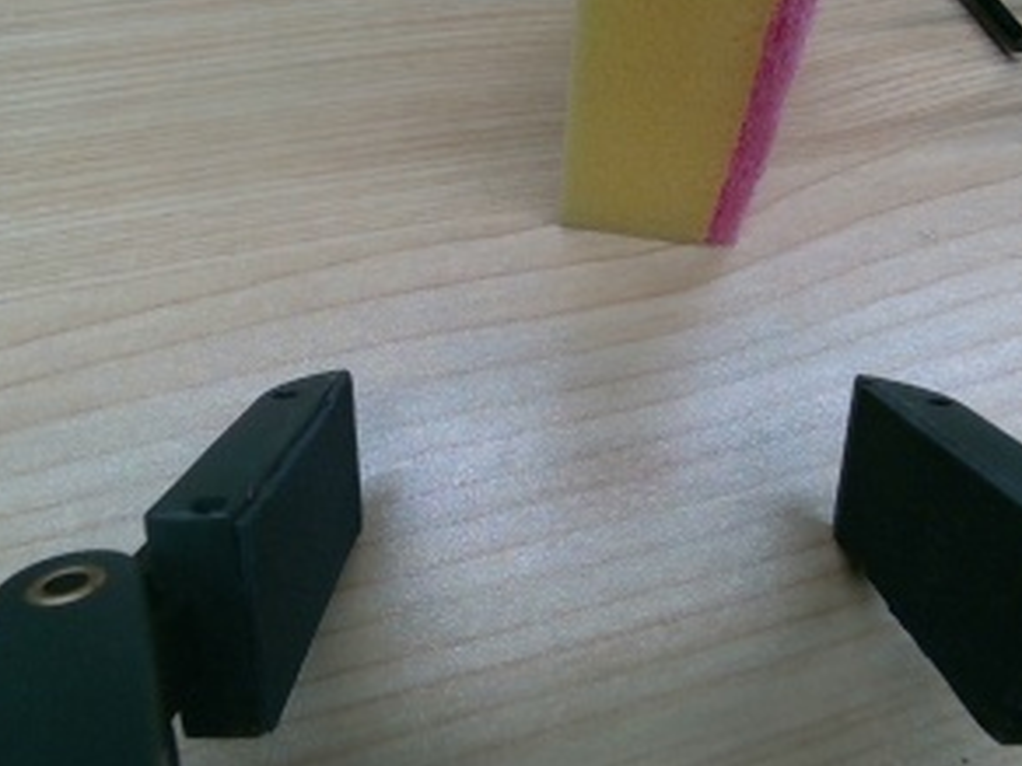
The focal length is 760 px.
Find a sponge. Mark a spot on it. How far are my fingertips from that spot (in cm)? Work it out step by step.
Where the fingertips would meet: at (593, 432), depth: about 11.4 cm
Sponge: at (687, 96), depth: about 10.6 cm
Forward = object depth - fingertip depth = 10.6 - 11.4 = -0.8 cm
Right of the fingertips: about 1.3 cm
Down from the fingertips: about -4.7 cm
Total distance = sqrt(forward^2 + right^2 + down^2) = sqrt((-0.8)^2 + 1.3^2 + (-4.7)^2) = 4.9 cm
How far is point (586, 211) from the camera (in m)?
0.129
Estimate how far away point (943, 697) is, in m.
0.097
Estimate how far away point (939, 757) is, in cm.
9.4
